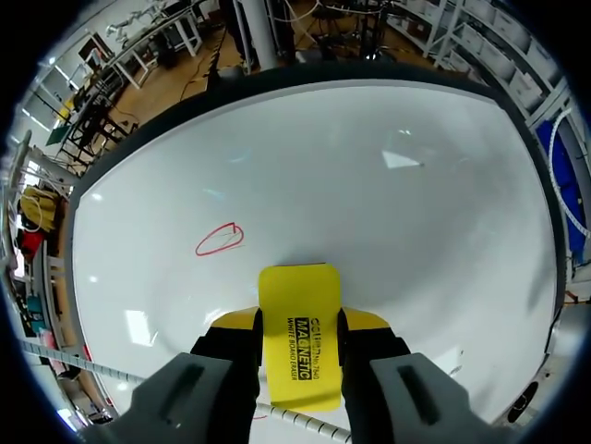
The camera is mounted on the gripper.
closest to lens, pixel (178, 94) or pixel (410, 271) - pixel (410, 271)
lens-to-pixel (216, 246) distance - 6in
pixel (449, 189) depth (from camera) - 5in
pixel (377, 287) distance from lens - 5in
pixel (426, 244) z distance from camera - 5in
